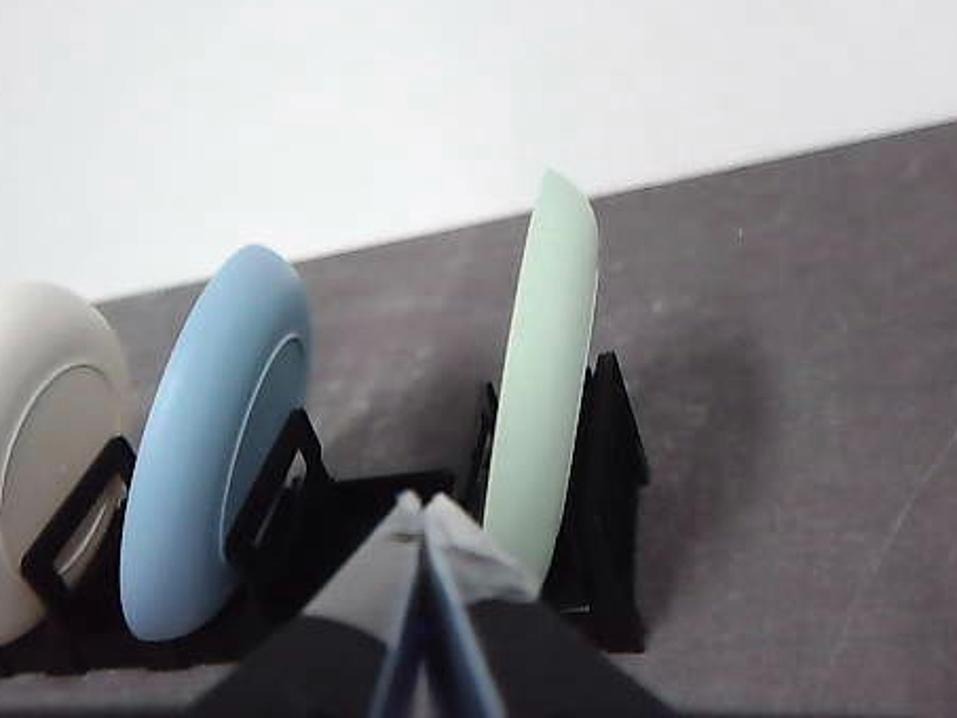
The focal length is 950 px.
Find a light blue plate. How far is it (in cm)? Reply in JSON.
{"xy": [235, 376], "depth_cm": 40.1}
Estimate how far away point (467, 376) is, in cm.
63.2
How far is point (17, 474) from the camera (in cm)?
46.8
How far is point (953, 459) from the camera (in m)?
0.436
